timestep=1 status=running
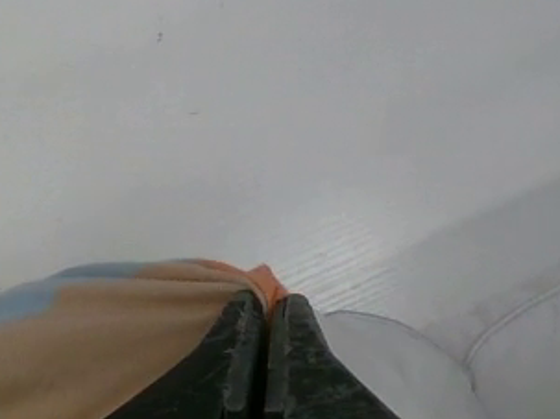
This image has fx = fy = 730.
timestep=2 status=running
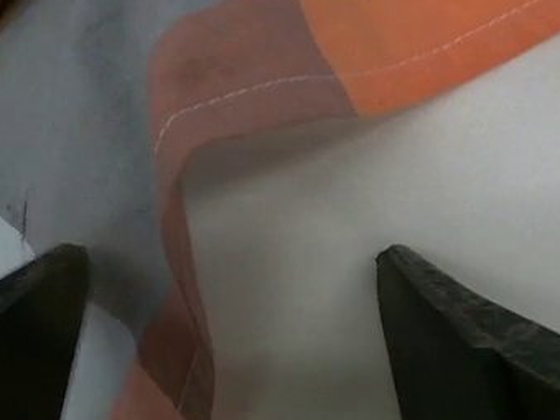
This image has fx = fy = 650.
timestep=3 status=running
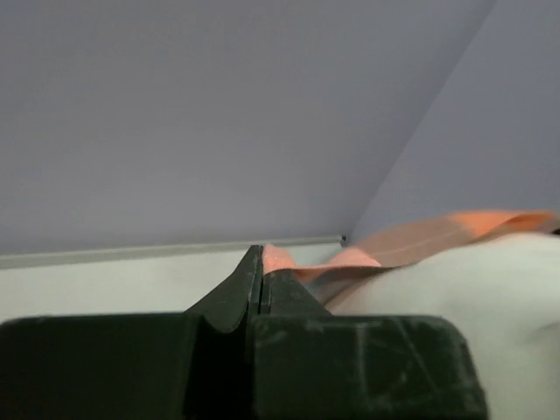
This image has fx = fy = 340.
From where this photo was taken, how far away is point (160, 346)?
0.035 metres.

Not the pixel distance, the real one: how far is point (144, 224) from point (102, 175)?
0.160 metres.

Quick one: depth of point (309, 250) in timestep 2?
0.154 metres.

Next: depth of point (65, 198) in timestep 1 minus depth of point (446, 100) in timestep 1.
-0.070 metres.

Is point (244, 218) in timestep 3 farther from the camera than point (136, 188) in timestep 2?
Yes.

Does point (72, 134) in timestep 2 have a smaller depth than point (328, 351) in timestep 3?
No.

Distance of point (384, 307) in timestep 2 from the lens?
0.144 metres.

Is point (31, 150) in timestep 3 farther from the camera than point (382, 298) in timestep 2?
Yes.

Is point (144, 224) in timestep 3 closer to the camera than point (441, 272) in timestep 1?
No.

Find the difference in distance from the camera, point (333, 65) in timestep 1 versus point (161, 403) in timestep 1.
0.347 metres.

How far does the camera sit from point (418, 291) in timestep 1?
0.400 metres.

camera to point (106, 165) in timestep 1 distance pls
0.384 metres.

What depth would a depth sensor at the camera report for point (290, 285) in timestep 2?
0.156 metres.

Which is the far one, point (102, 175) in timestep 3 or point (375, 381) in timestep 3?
Point (102, 175) in timestep 3.

